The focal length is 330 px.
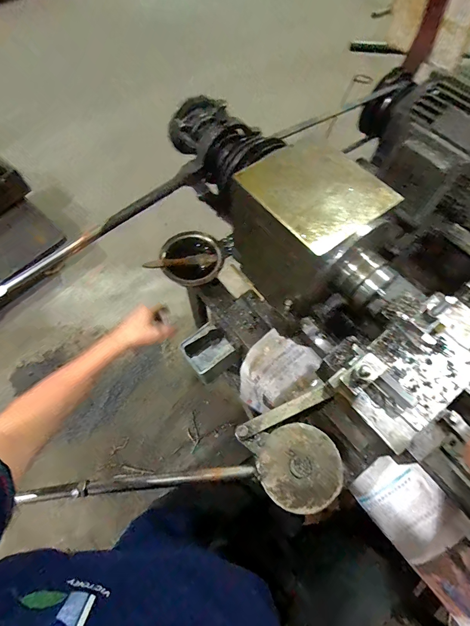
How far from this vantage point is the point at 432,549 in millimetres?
489

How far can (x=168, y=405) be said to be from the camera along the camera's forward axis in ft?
4.282

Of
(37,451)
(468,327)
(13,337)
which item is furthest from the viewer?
(13,337)

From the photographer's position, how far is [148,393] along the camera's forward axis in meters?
1.326

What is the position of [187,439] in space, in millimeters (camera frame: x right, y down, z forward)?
(-185, 492, 1276)

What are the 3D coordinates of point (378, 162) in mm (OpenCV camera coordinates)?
(320, -337, 733)

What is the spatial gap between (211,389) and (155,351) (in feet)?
0.928

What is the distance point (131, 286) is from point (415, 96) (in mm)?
1318

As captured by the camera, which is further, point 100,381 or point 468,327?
point 100,381

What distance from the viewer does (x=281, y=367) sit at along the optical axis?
62.2 cm

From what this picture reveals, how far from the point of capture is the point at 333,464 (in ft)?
1.304

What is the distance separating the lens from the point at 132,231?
1.507m

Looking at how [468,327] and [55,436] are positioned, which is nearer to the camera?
[468,327]

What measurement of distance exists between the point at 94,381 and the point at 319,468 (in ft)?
3.694

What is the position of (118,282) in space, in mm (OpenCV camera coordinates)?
(-561, -146, 1580)

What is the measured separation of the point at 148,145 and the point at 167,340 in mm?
919

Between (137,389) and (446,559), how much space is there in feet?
3.619

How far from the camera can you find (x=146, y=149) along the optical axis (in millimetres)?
580

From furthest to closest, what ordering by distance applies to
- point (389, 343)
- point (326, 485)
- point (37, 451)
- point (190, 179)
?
point (37, 451)
point (190, 179)
point (389, 343)
point (326, 485)

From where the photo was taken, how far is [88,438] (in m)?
1.241

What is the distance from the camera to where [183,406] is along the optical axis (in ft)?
4.291

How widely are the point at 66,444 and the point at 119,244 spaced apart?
0.883 metres

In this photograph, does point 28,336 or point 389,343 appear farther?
point 28,336
